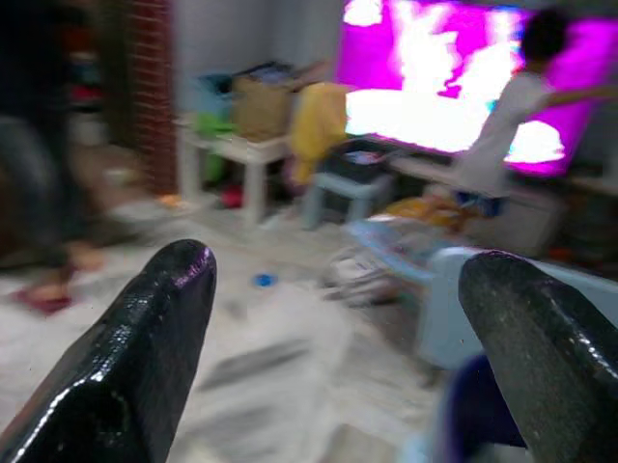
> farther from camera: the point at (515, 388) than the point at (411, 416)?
no
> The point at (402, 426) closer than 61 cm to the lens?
no
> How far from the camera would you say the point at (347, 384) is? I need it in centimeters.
100.2
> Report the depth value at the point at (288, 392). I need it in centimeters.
96.9
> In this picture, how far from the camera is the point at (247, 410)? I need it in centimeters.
92.4
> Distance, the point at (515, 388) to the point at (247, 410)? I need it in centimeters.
95.5
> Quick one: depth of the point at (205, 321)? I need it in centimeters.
9.5
